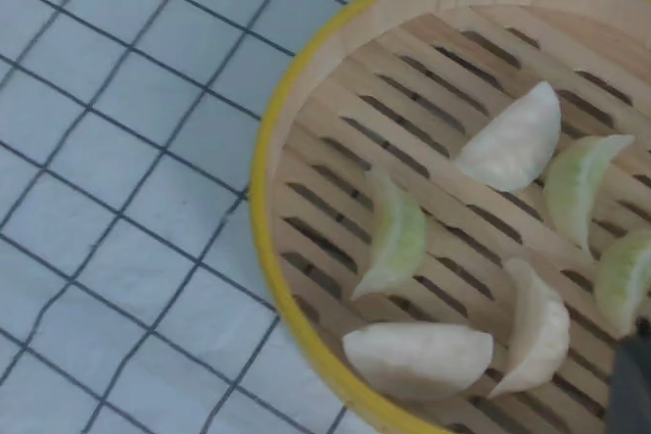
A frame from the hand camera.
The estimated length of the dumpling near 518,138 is 0.050 m.
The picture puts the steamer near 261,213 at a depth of 0.369 m.
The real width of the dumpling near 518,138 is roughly 0.032 m.
